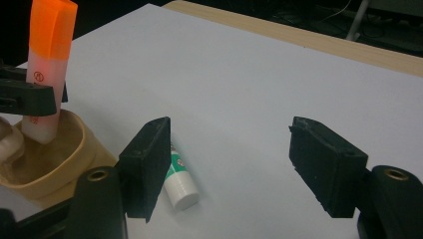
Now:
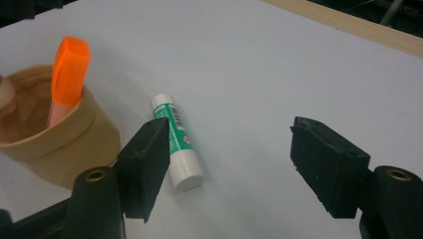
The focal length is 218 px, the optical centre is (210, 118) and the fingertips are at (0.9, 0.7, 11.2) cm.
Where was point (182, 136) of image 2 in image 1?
[176, 160]
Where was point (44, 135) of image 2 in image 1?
[55, 173]
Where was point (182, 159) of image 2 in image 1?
[178, 180]
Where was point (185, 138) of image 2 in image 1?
[179, 161]
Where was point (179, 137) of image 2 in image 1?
[173, 161]
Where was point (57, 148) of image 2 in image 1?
[66, 184]
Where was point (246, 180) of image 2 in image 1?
[239, 192]
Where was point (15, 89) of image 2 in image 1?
[23, 135]
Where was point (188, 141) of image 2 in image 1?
[181, 164]
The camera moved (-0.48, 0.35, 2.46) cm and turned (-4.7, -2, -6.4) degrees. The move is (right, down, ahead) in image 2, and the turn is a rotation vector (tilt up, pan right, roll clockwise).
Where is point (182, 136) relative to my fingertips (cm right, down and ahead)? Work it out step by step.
Match in image 1: (176, 160)
Lens distortion: small
Without the rotation = (176, 160) rotated by (4.7, 2, 6.4) degrees = (181, 138)
Shift in y = 138 - 136 = 2 px, too small to triangulate
Depth by eye ≈ 18.9 cm
Right of the camera = (x - centre x) · depth / focal length = (182 - 210) · 18.9 / 218 = -2.4 cm
Down from the camera = (y - centre y) · depth / focal length = (136 - 118) · 18.9 / 218 = 1.6 cm
From the fingertips = (right, down, depth) - fingertips = (-2.4, 1.6, 18.9) - (0.9, 0.7, 11.2) = (-3.3, 0.9, 7.7) cm
Is that point where the fingertips would close? no
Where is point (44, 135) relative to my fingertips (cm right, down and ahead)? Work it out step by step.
Match in image 1: (55, 173)
Lens distortion: small
Without the rotation = (55, 173) rotated by (4.7, 2, 6.4) degrees = (64, 137)
Shift in x = 64 - 44 = 20 px
Pixels from centre = 64 - 210 = -146 px
Depth = (focal length · move right - pixels from centre · move ahead) / shift = (218 · (-0.48) - (-146) · 2.46) / 20 = (-104.64 - (-359.16)) / 20 = 254.52 / 20 = 12.7 cm
Right of the camera = (x - centre x) · depth / focal length = (44 - 210) · 12.7 / 218 = -9.7 cm
Down from the camera = (y - centre y) · depth / focal length = (135 - 118) · 12.7 / 218 = 1.0 cm
From the fingertips = (right, down, depth) - fingertips = (-9.7, 1.0, 12.7) - (0.9, 0.7, 11.2) = (-10.6, 0.3, 1.5) cm
Is that point where the fingertips would close? no
